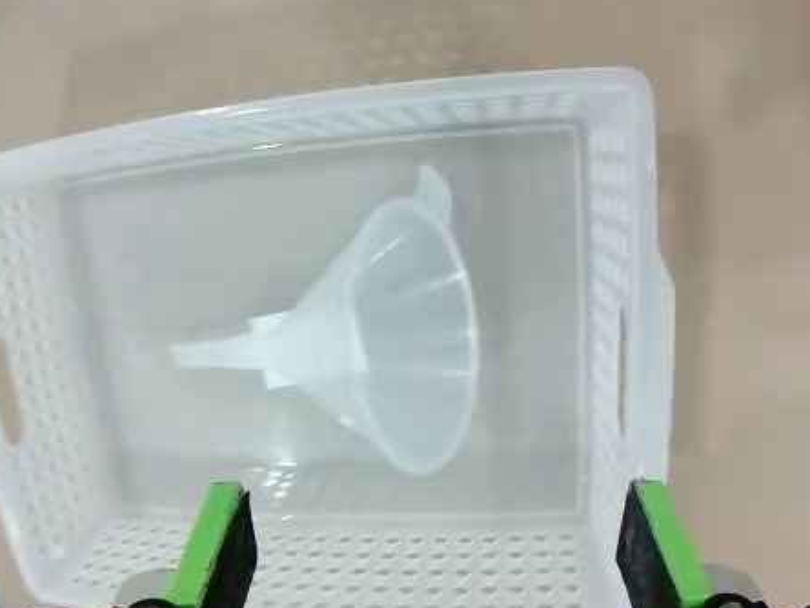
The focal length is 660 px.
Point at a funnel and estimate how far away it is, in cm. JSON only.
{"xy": [379, 343], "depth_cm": 30.0}
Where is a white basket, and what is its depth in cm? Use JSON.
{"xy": [492, 548], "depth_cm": 29.8}
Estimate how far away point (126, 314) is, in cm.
31.2
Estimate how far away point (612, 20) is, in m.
0.252
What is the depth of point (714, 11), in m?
0.245
